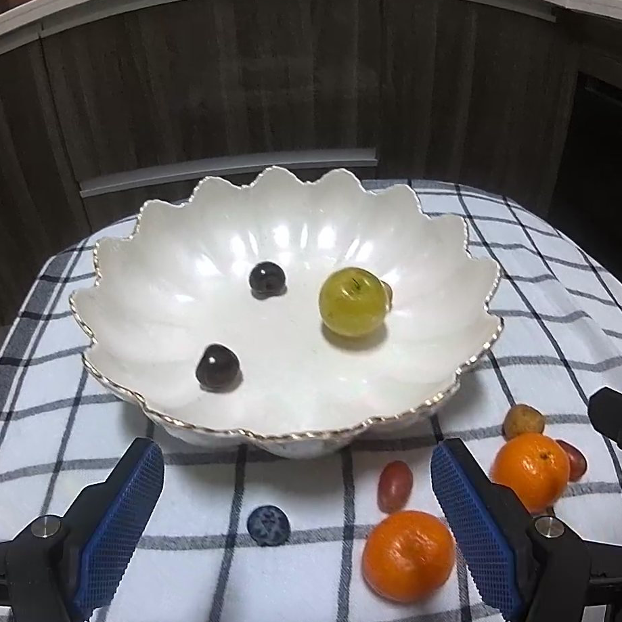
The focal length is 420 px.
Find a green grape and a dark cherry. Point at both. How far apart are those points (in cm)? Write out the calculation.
Green grape: at (356, 302), depth ≈ 26.9 cm
Dark cherry: at (217, 369), depth ≈ 25.7 cm
Gap across the image ≈ 9.8 cm
Depth gap = 26.9 - 25.7 = 1.2 cm
Total distance = √(gap across the image² + depth gap²) = √(9.8² + 1.2²) = 9.9 cm
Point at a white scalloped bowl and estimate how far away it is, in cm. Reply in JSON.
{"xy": [168, 292], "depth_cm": 32.9}
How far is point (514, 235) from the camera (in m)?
0.395
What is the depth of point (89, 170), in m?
0.698
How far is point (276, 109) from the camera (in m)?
0.661
